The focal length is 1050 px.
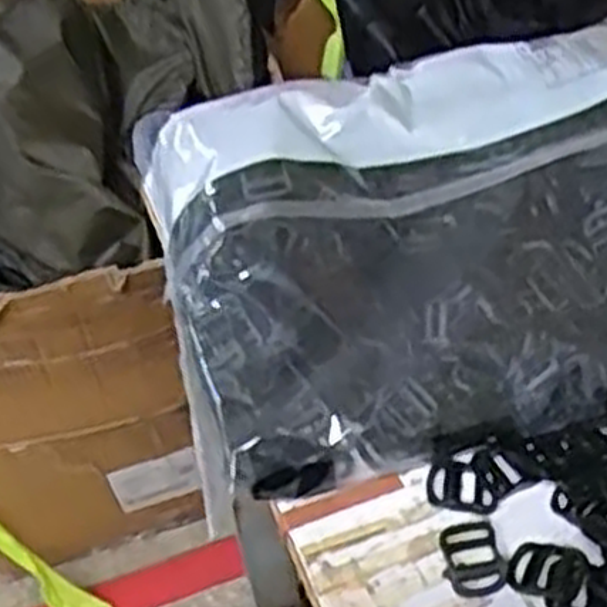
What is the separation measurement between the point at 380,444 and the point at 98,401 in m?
0.580

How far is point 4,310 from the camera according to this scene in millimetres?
918

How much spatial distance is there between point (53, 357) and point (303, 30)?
1.425ft

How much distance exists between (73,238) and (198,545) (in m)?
0.483

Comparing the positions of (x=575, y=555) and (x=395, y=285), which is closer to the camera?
(x=575, y=555)

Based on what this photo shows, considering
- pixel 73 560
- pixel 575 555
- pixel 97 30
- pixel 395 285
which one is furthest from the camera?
pixel 73 560

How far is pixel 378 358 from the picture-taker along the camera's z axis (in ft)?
1.720

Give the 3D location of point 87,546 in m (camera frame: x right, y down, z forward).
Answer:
(-0.264, 0.298, 1.292)

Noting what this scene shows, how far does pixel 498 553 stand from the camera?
48.8 centimetres

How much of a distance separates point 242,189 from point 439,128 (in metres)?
0.120

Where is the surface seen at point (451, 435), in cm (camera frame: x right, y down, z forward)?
(7.2, 6.4, 50.6)

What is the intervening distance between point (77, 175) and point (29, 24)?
0.179 meters

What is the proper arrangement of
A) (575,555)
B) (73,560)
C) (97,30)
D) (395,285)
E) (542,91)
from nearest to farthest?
1. (575,555)
2. (395,285)
3. (542,91)
4. (97,30)
5. (73,560)

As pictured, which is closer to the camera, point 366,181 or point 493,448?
point 493,448

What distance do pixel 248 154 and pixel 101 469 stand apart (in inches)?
26.34

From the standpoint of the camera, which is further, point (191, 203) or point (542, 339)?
point (191, 203)

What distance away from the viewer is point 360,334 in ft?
1.730

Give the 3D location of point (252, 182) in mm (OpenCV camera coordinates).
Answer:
(-27, -64, 568)

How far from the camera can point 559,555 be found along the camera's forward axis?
47.9 centimetres

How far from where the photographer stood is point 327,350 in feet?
1.717

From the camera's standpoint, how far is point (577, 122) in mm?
593

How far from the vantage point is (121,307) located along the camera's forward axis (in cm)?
94.7

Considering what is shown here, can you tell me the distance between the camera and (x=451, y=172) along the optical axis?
0.593 m
